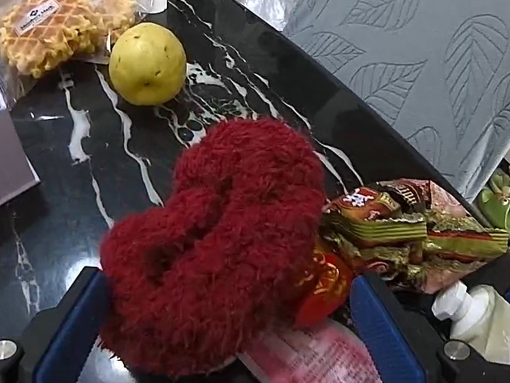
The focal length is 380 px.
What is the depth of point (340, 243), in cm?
15.9
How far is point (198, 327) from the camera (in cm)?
11.0
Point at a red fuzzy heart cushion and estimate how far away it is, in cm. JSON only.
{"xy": [202, 269], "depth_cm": 11.7}
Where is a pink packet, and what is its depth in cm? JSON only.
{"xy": [318, 372], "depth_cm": 14.1}
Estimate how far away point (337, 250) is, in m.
0.160
